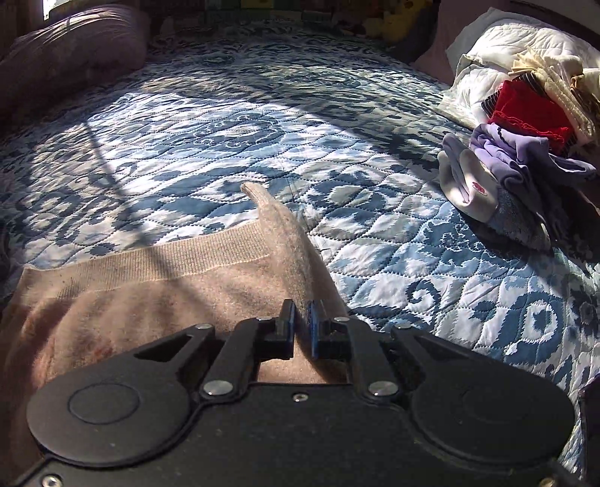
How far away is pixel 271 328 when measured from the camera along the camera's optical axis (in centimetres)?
9.9

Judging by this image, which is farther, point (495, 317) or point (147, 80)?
point (147, 80)

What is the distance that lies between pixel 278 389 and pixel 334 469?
28 mm

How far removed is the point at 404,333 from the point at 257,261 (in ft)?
0.61

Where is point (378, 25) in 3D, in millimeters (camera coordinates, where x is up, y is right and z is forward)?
(1224, 431, 1183)

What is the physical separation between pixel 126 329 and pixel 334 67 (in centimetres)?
92.5

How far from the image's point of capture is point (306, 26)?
3.951 ft

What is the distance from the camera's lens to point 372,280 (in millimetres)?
265

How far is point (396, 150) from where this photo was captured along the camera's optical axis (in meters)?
0.43

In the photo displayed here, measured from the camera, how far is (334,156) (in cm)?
39.5

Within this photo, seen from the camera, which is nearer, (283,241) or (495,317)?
(283,241)

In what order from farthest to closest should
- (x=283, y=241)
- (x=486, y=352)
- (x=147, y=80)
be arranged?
(x=147, y=80) → (x=486, y=352) → (x=283, y=241)

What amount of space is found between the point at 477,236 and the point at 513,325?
0.435 feet

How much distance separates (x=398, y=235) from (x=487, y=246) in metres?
0.14

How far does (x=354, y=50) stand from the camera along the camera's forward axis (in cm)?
102.0

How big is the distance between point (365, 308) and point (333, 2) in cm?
163.3

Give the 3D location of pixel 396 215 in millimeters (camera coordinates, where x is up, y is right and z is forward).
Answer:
(32, 116, 328)

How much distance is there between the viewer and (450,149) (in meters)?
0.40

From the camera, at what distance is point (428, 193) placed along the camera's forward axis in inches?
14.65

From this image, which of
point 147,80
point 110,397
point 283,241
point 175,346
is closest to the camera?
point 110,397

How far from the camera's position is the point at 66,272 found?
21.7cm

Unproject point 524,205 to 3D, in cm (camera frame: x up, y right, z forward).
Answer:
(5.7, 35.2, 33.5)
